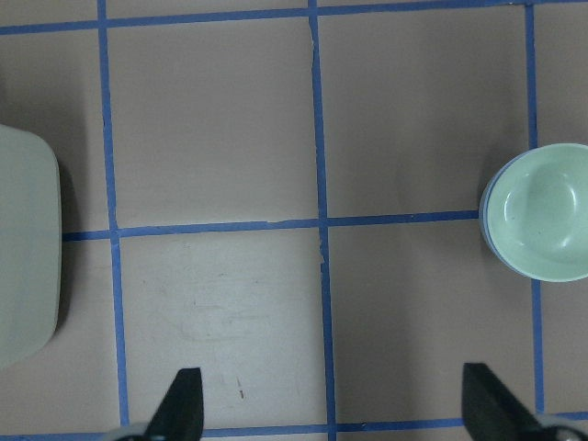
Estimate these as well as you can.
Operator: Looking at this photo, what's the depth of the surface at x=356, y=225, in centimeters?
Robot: 49.0
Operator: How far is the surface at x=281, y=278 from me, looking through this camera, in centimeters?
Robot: 49.4
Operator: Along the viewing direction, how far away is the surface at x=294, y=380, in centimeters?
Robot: 50.1
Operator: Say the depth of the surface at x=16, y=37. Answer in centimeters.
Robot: 47.7
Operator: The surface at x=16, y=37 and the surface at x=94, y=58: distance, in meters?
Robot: 0.090
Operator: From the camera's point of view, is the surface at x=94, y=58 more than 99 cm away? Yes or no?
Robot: No.
